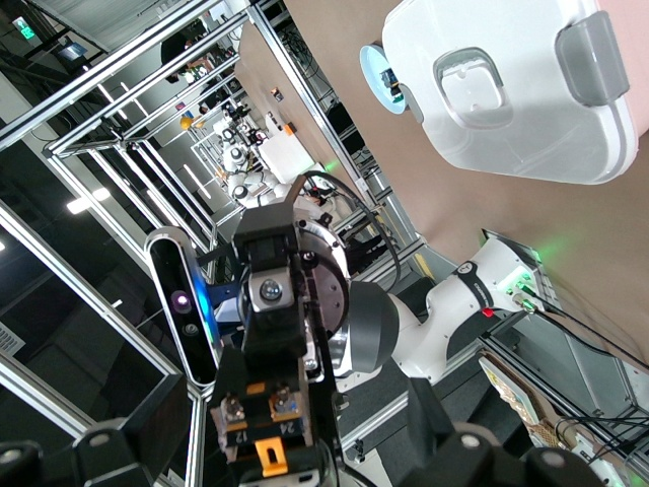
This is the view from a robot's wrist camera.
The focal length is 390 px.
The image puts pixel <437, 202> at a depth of 126cm.
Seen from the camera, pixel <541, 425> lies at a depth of 173cm.
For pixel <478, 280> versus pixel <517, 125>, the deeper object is pixel <478, 280>.
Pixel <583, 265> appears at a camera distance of 75cm.
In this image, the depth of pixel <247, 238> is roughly 22cm.
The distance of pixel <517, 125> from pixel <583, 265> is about 48cm.
